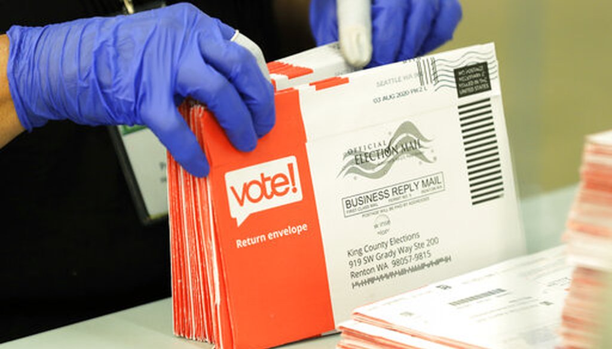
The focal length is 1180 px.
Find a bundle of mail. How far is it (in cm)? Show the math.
Position in the image: (341, 196)
Edges: (173, 289), (501, 110)
Span in the image = √((501 - 173)² + (289 - 110)²) = 374 px
Actual span ≈ 25.2 cm
Depth = focal length · actual span / span in the image = 1180 · 25.2 / 374 = 79.5 cm
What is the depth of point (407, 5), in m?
0.932
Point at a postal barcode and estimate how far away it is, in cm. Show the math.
Position in the image: (482, 150)
Edges: (474, 101), (487, 201)
Span in the image = √((487 - 474)² + (201 - 101)²) = 101 px
Actual span ≈ 7.1 cm
Depth = focal length · actual span / span in the image = 1180 · 7.1 / 101 = 83.0 cm
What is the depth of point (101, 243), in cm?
97.4
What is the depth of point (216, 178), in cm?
75.7
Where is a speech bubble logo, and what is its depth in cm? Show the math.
Position in the image: (262, 187)
Edges: (228, 201), (299, 173)
Span in the image = √((299 - 228)² + (201 - 173)²) = 76 px
Actual span ≈ 5.0 cm
Depth = focal length · actual span / span in the image = 1180 · 5.0 / 76 = 77.6 cm
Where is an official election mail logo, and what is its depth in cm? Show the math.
Position in the image: (385, 153)
Edges: (337, 174), (431, 140)
Span in the image = √((431 - 337)² + (174 - 140)²) = 100 px
Actual span ≈ 6.8 cm
Depth = focal length · actual span / span in the image = 1180 · 6.8 / 100 = 80.2 cm
